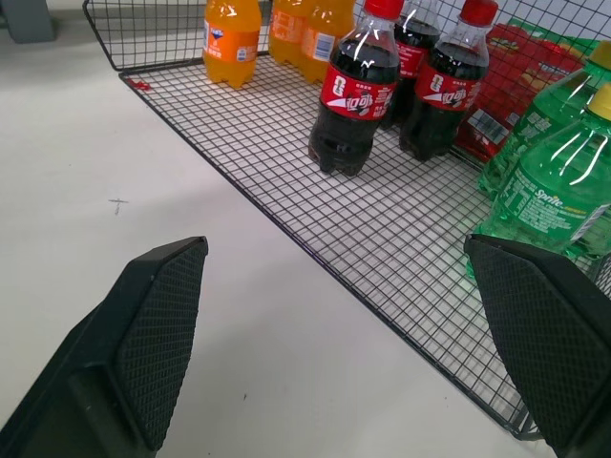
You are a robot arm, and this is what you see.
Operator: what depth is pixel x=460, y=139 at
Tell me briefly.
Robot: 44.8cm or so.
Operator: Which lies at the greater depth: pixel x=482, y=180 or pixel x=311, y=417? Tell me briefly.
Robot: Pixel x=482, y=180 is more distant.
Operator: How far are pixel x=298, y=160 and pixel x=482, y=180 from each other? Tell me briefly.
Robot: Roughly 19.7cm.
